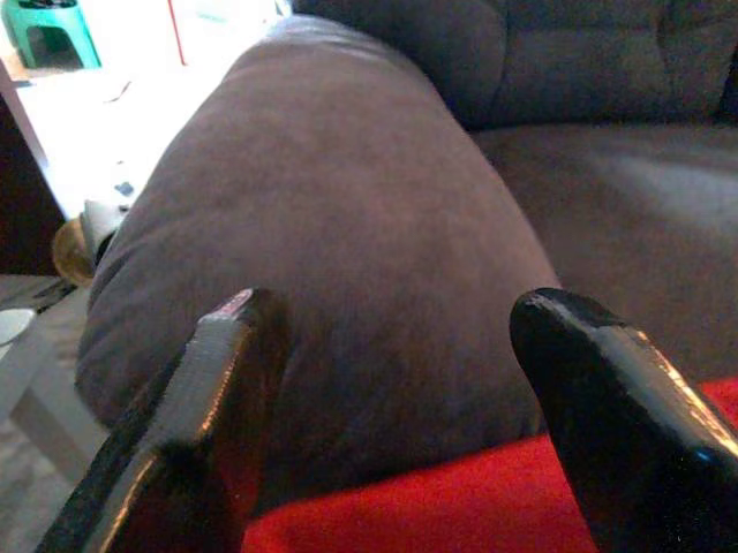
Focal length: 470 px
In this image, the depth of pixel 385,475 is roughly 19.4 cm.
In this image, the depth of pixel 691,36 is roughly 64.9 cm.
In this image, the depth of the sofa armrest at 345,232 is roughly 20.5 cm.
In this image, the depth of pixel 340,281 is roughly 18.9 cm.
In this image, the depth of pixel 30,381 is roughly 48.3 cm.
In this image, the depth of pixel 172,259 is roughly 19.6 cm.
